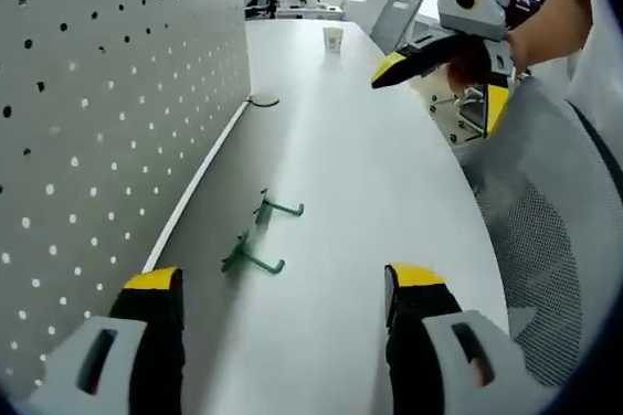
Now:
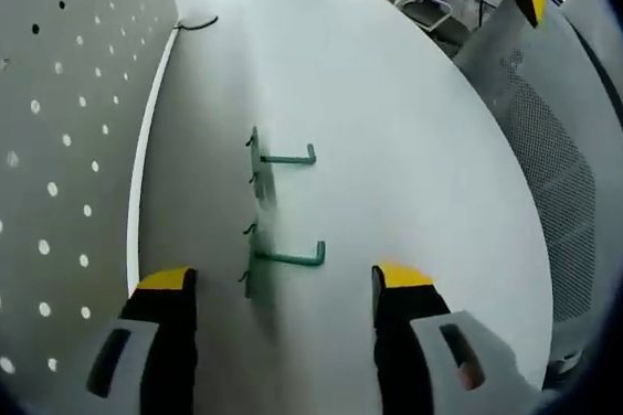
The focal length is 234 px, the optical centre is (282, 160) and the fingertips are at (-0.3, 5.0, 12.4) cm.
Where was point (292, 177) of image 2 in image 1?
[282, 218]
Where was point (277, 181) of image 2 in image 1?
[272, 218]
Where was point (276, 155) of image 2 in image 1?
[277, 203]
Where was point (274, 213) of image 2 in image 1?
[262, 235]
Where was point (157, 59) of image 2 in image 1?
[222, 124]
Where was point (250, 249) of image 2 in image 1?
[238, 248]
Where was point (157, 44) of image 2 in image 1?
[228, 112]
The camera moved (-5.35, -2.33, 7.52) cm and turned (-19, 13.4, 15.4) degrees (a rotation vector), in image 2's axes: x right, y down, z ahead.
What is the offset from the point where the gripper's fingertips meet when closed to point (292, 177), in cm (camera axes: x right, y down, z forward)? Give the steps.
Match in image 1: (282, 218)
Lens distortion: small
Corrected for the turn = (282, 218) rotated by (19, -13.4, -15.4) degrees = (232, 146)
Shift in x = 232 - 292 = -60 px
Pixels from centre = 232 - 282 = -50 px
Depth = (focal length * move right - pixels from centre * move ahead) / shift = (234 * (-5.35) - (-50) * 7.52) / (-60) = (-1251.9 - (-376)) / (-60) = -875.9 / (-60) = 14.6 cm
Right of the camera = (x - centre x) * depth / focal length = (292 - 282) * 14.6 / 234 = 0.6 cm
Down from the camera = (y - centre y) * depth / focal length = (177 - 160) * 14.6 / 234 = 1.1 cm
Offset = (right, down, depth) - fingertips = (0.6, 1.1, 14.6) - (-0.3, 5.0, 12.4) = (0.9, -3.9, 2.2) cm
Would closing now pinch that exact spot? no
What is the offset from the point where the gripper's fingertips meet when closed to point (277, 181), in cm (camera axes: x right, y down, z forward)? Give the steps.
Match in image 1: (272, 218)
Lens distortion: small
Corrected for the turn = (272, 218) rotated by (19, -13.4, -15.4) degrees = (222, 148)
Shift in x = 222 - 277 = -55 px
Pixels from centre = 222 - 282 = -60 px
Depth = (focal length * move right - pixels from centre * move ahead) / shift = (234 * (-5.35) - (-60) * 7.52) / (-55) = (-1251.9 - (-451.2)) / (-55) = -800.7 / (-55) = 14.6 cm
Right of the camera = (x - centre x) * depth / focal length = (277 - 282) * 14.6 / 234 = -0.3 cm
Down from the camera = (y - centre y) * depth / focal length = (181 - 160) * 14.6 / 234 = 1.3 cm
Offset = (right, down, depth) - fingertips = (-0.3, 1.3, 14.6) - (-0.3, 5.0, 12.4) = (0.0, -3.7, 2.2) cm
Would closing now pinch that exact spot? no
